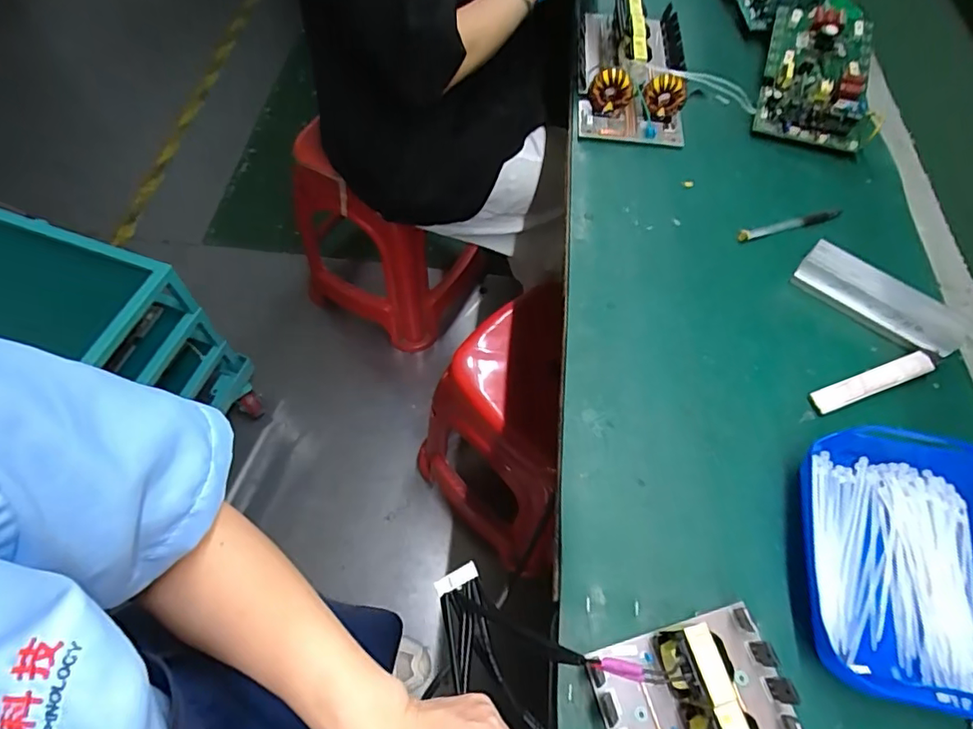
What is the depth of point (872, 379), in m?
0.494
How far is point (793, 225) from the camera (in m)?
0.591
